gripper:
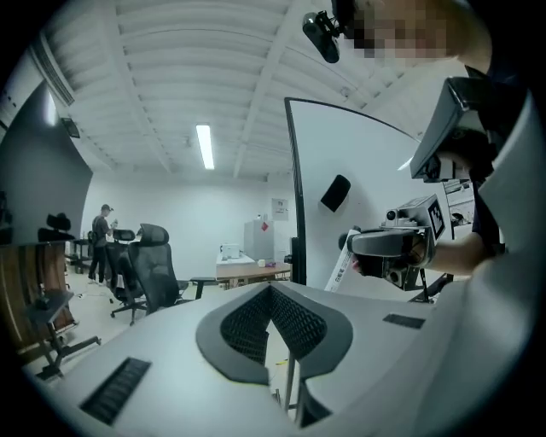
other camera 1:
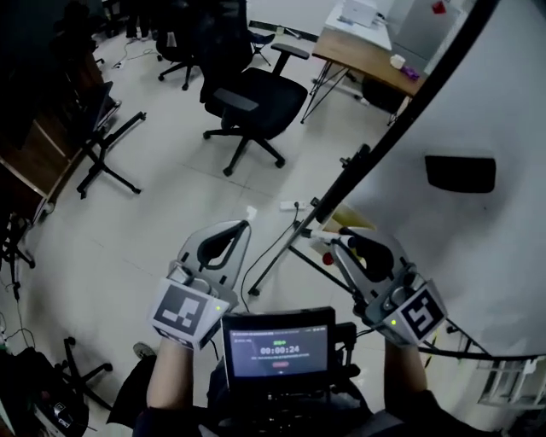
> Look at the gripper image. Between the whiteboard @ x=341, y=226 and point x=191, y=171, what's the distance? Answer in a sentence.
Going straight from the whiteboard @ x=341, y=226 to point x=191, y=171 covers 373 cm.
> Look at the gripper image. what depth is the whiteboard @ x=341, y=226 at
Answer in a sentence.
The camera is separated from the whiteboard @ x=341, y=226 by 36 cm.
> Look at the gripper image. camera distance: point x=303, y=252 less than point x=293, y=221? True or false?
true
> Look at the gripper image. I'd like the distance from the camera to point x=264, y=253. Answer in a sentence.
Point x=264, y=253 is at a depth of 272 cm.
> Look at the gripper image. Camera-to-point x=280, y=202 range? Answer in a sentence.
The photo places point x=280, y=202 at a depth of 364 cm.
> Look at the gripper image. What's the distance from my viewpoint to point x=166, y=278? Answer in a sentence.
The camera sees point x=166, y=278 at a depth of 86 cm.
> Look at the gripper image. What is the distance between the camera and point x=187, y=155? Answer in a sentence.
The estimated depth of point x=187, y=155 from the camera is 256 cm.
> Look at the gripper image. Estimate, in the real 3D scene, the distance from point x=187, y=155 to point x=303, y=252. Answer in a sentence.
In the real scene, point x=187, y=155 and point x=303, y=252 are separated by 338 cm, point to point.
